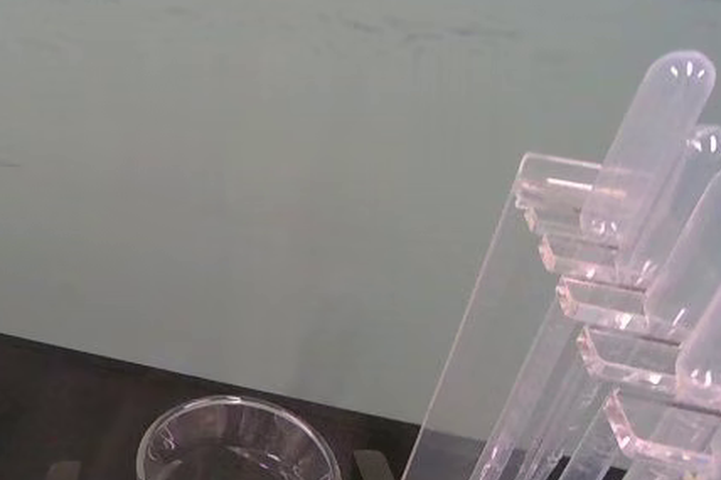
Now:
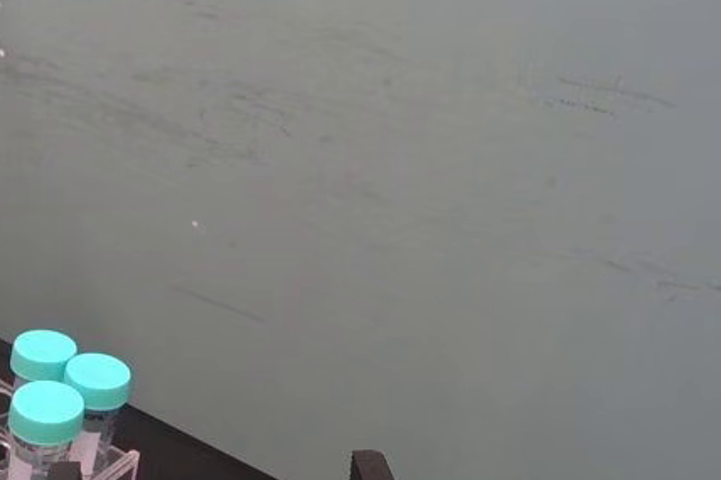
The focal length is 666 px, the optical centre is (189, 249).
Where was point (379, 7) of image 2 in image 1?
out of view
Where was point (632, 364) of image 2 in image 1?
[390, 132]
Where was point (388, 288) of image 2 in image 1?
[139, 101]
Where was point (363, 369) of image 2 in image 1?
[134, 197]
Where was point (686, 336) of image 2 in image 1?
[434, 90]
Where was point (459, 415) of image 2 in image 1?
[239, 223]
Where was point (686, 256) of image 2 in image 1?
[425, 2]
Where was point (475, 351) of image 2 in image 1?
[241, 151]
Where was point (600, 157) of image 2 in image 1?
out of view
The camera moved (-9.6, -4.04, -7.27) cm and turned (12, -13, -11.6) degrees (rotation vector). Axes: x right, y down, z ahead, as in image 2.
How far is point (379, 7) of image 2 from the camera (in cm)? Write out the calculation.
In image 1: out of view, so can't triangulate
Depth ≈ 61.0 cm
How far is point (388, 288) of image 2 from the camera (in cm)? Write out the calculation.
In image 1: (139, 101)
Lens distortion: small
With the camera's turn undone = (139, 101) rotated by (-12, 13, 11.6) degrees = (306, 250)
Shift in x = 306 - 388 = -82 px
Pixels from centre = 306 - 189 = 117 px
Depth = (focal length · move right - pixels from centre · move ahead) / shift = (666 · (-9.6) - 117 · (-7.27)) / (-82) = (-6393.6 - (-850.59)) / (-82) = -5543.01 / (-82) = 67.6 cm
